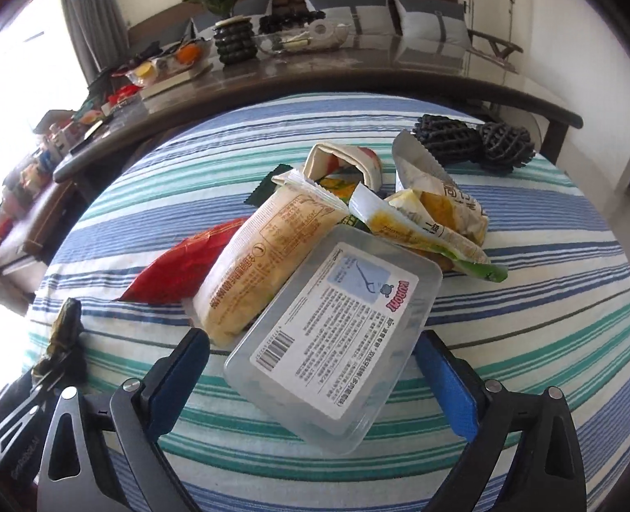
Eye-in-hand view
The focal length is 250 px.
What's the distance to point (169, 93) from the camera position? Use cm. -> 40.4 cm
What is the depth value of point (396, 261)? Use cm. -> 10.4 cm
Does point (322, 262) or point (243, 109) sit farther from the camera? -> Point (243, 109)
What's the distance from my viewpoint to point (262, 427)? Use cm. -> 9.5 cm
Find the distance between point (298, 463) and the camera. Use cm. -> 8.4 cm
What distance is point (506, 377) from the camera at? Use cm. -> 9.2 cm
